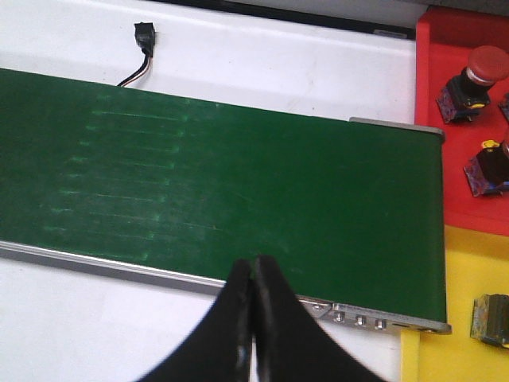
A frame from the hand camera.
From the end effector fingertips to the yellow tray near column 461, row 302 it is 11 inches.
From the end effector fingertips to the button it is 10 inches.
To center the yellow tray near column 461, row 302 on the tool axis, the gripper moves 7 inches right and 5 inches down.
